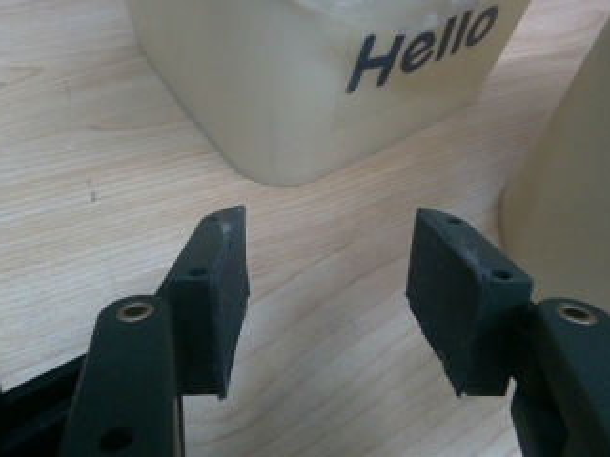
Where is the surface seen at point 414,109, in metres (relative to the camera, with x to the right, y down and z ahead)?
(0.044, -0.048, 0.168)

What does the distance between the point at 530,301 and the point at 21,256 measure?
0.503ft

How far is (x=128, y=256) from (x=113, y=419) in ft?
0.336

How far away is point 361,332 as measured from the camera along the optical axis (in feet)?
0.438

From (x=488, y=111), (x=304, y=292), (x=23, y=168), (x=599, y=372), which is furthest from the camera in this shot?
(x=488, y=111)

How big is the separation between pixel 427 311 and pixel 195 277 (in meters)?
0.054

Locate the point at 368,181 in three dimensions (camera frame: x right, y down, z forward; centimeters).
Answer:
(2.6, -1.9, 16.9)

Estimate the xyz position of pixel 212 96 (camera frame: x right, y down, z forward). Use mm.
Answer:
(-34, -48, 150)

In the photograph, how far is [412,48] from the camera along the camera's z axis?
134 mm

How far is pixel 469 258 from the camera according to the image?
0.080m

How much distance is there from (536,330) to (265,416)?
7.9cm

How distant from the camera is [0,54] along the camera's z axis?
0.199 meters

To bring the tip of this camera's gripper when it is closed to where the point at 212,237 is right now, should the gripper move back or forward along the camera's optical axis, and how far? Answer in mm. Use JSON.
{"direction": "back", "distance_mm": 24}

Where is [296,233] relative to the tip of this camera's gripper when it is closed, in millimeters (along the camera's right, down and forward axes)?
(-9, -6, 39)

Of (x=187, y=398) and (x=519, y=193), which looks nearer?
(x=187, y=398)

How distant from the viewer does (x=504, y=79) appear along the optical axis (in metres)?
0.215

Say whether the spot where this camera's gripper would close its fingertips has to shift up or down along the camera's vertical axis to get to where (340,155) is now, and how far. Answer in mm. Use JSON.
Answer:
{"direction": "up", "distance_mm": 36}

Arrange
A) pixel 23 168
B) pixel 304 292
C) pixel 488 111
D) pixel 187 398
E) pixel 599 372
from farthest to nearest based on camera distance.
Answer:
pixel 488 111 > pixel 23 168 > pixel 304 292 > pixel 187 398 > pixel 599 372

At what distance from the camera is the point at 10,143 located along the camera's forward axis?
0.167 m

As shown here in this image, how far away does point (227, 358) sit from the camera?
0.272 feet

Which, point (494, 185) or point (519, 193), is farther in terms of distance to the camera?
point (494, 185)

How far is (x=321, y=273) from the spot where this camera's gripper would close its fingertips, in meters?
0.032

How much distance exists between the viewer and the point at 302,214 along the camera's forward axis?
0.158 m

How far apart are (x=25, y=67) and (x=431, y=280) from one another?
0.696 ft

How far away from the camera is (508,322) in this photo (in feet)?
0.248

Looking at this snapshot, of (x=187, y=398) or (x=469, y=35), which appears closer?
(x=187, y=398)

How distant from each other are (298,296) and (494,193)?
0.093 meters
